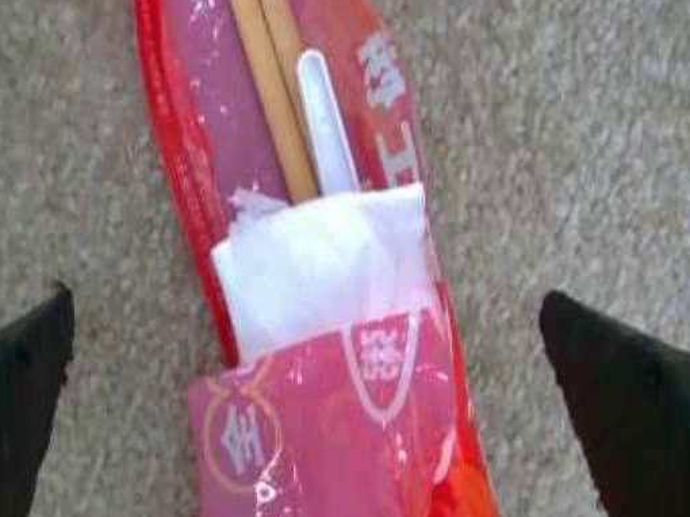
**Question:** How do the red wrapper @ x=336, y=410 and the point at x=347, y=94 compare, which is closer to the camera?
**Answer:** The red wrapper @ x=336, y=410.

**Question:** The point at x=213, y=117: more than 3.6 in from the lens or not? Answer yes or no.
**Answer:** Yes.

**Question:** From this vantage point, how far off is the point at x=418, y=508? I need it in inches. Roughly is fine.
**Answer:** About 5 in.

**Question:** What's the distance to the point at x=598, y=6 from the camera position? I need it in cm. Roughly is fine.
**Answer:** About 20 cm.

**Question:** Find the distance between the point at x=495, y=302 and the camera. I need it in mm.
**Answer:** About 185 mm.

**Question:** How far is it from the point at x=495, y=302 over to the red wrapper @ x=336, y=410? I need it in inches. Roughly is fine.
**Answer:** About 3 in.

